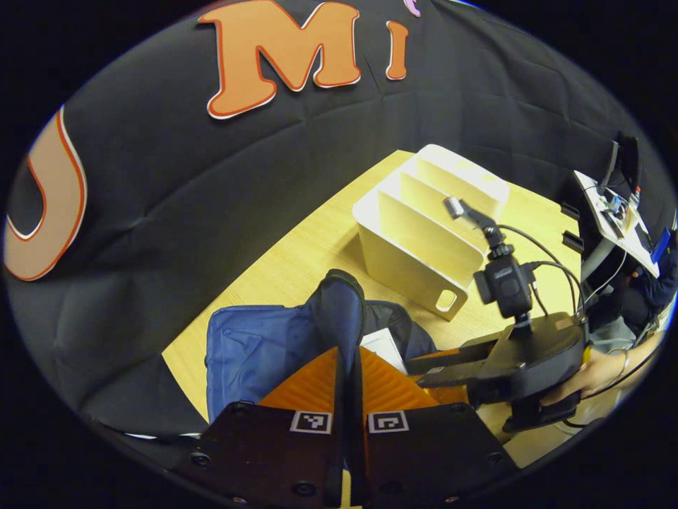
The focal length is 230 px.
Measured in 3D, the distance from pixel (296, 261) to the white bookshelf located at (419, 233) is 30 cm.
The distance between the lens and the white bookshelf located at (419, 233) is 40 cm.
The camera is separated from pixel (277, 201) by 48 cm.
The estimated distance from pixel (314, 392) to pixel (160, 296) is 42 cm.
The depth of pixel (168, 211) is 27 cm.
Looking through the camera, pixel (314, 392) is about 8 cm away.
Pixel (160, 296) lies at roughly 33 cm from the camera.
